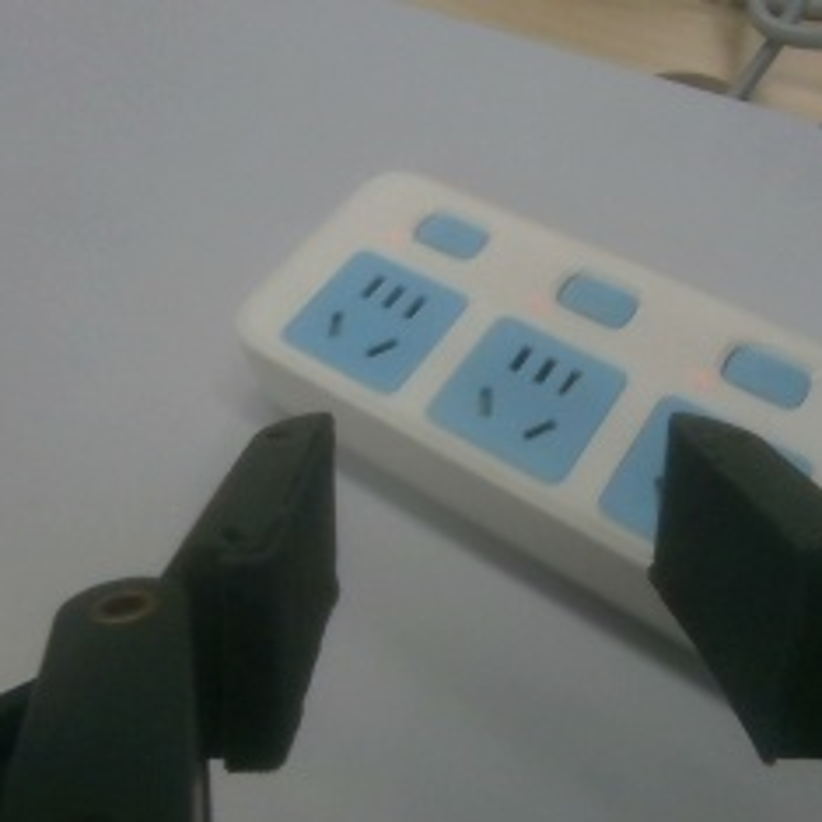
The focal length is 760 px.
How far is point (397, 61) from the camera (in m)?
0.288
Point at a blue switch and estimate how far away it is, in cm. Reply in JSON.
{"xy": [760, 372], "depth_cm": 16.9}
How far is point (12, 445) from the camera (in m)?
0.205
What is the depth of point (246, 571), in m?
0.070
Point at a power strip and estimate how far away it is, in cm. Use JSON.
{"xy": [501, 358], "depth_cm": 17.5}
